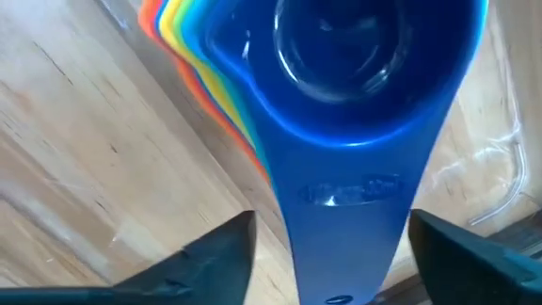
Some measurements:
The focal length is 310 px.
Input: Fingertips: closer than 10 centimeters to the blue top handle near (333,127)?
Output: yes
